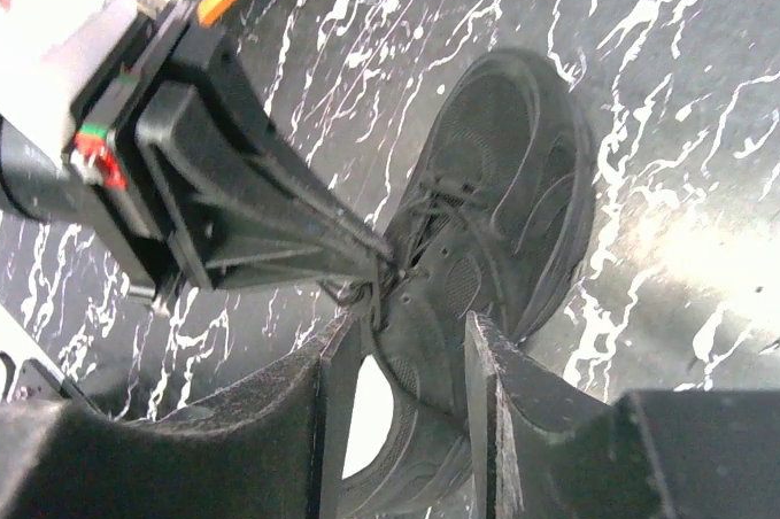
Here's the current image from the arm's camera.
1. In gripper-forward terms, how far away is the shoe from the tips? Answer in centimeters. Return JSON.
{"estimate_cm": 8.9}
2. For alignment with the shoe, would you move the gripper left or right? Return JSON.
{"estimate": "right"}
